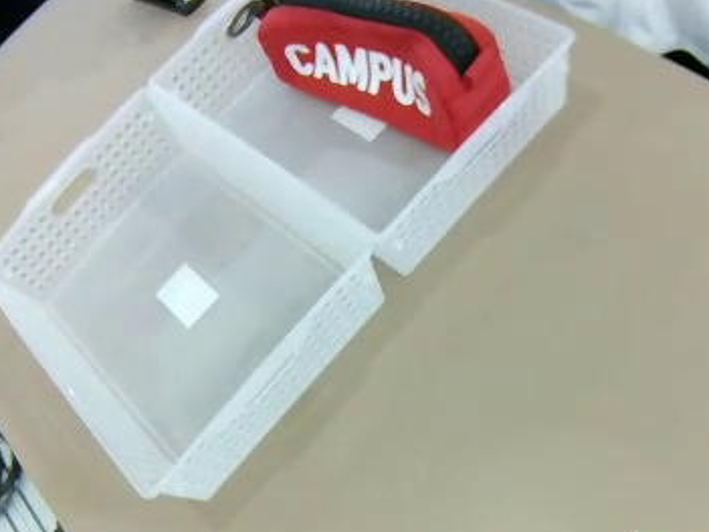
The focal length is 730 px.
Give me the depth of the pouch at pixel (374,53). Answer: approx. 544 millimetres
Compute the norm of the vector from the surface at (590,114) to the pouch at pixel (374,53). Answer: approx. 172 millimetres
The surface at (590,114) — depth? Answer: approx. 546 millimetres
What depth would a depth sensor at the camera report for the surface at (71,43)? Answer: approx. 826 millimetres
Find how much deeper the surface at (301,3) is than the surface at (388,413) in this image. Answer: approx. 73 millimetres
